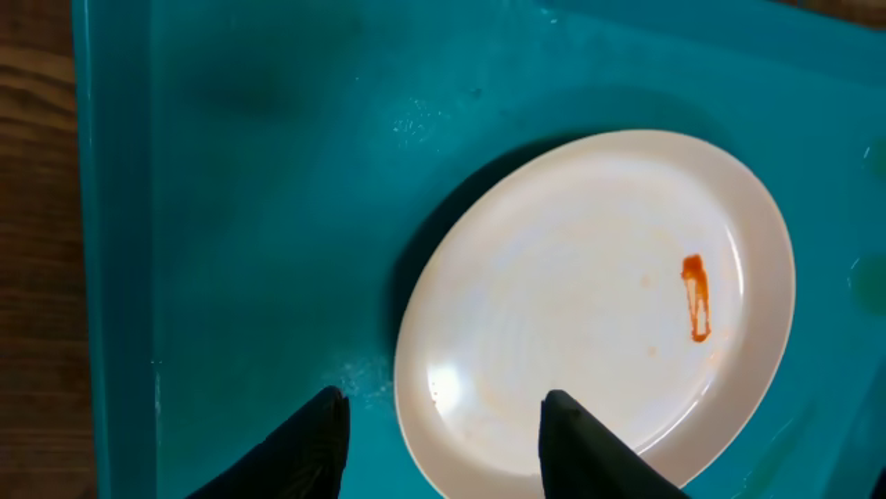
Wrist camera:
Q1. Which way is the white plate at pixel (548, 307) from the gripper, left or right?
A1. right

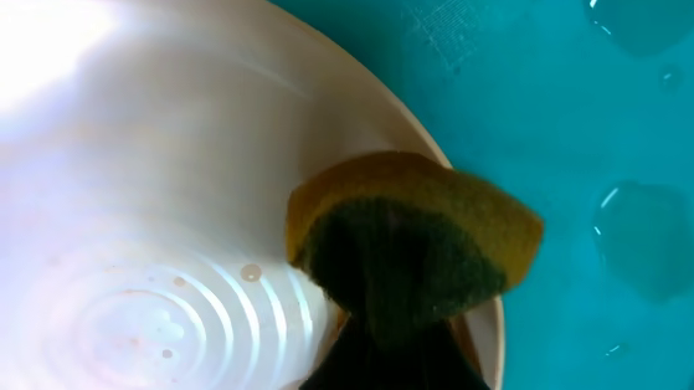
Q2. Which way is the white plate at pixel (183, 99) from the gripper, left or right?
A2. left

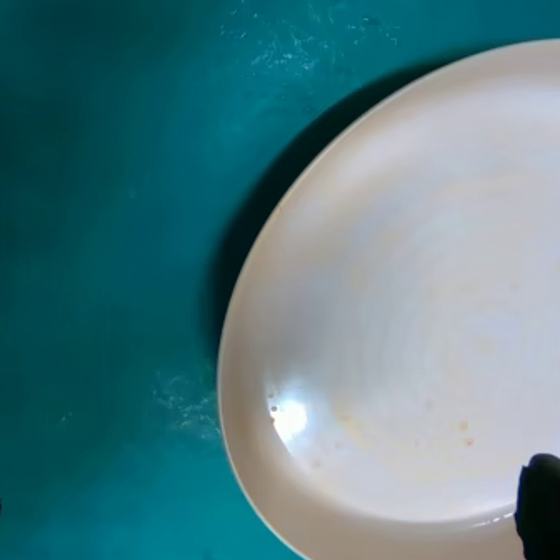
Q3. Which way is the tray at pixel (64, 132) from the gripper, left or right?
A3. left

